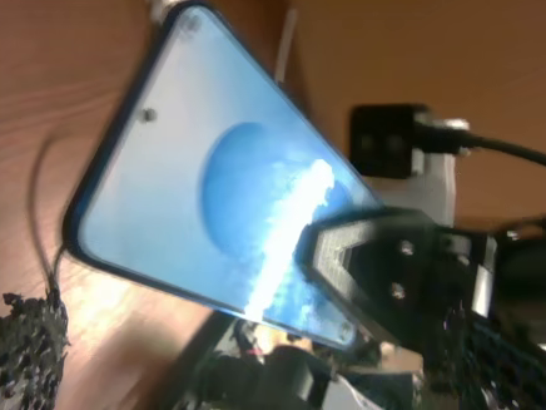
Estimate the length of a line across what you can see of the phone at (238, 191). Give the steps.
Real size ≈ 7.4 cm
Endpoints: (200, 302), (276, 84)
Size in pixels = √((276 - 200)² + (302 - 84)²) = 231 px
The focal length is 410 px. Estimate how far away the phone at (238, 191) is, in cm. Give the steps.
Depth = focal length × real size / size in pixels = 410 × 7.4 / 231 = 13.1 cm
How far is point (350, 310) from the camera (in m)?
0.18
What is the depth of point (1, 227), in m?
0.32
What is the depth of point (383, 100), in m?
0.79
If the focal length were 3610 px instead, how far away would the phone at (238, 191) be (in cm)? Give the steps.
Depth = focal length × real size / size in pixels = 3610 × 7.4 / 231 = 115.6 cm
